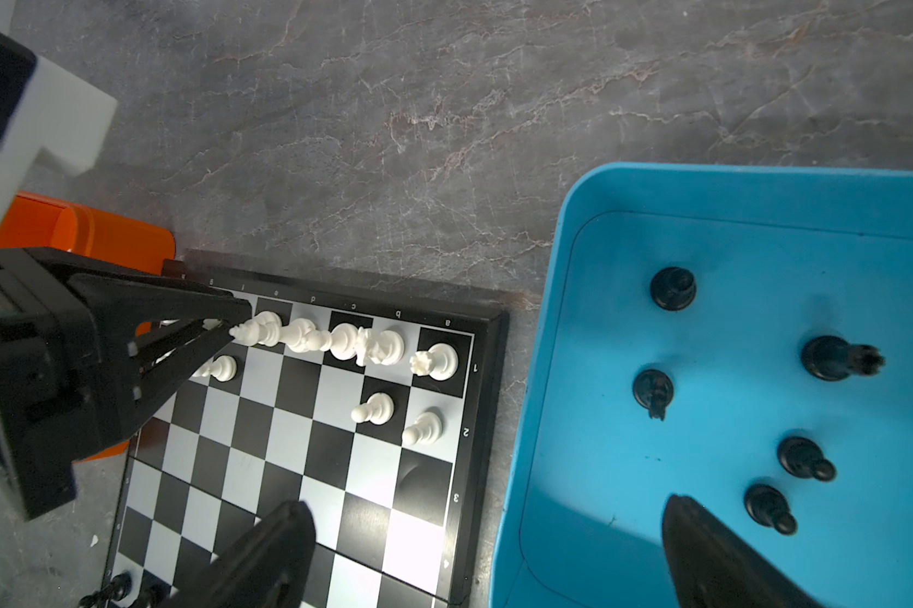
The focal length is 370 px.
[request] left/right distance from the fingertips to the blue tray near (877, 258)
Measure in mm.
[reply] 166mm right.
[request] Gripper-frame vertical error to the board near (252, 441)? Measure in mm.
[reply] 92mm down.
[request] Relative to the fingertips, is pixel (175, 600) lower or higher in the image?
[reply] Lower.
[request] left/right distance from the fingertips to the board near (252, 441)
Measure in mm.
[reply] 147mm left.
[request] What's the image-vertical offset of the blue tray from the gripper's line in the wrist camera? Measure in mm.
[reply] 35mm up.
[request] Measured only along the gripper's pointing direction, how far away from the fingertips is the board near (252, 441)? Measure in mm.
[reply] About 114mm.
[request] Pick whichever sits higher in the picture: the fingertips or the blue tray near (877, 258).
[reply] The blue tray near (877, 258).
